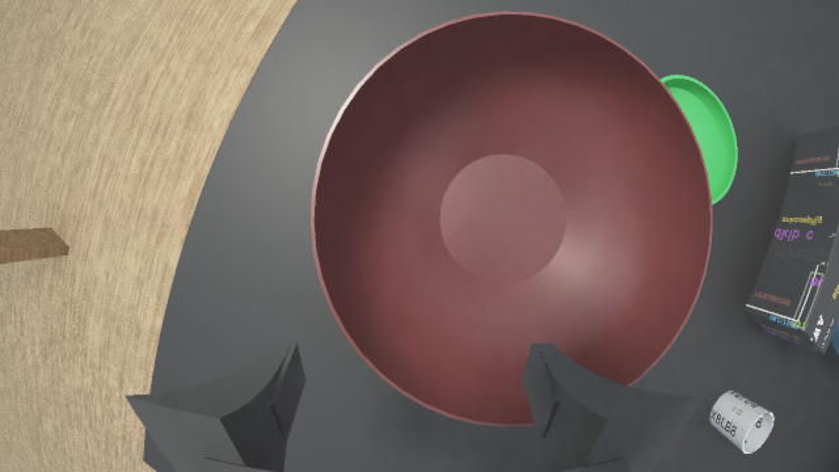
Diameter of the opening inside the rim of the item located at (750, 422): 1.2 in
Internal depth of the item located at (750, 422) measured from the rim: 1.6 in
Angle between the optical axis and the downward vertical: 4°
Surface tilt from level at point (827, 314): 0°
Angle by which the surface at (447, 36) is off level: 86°
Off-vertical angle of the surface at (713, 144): 90°
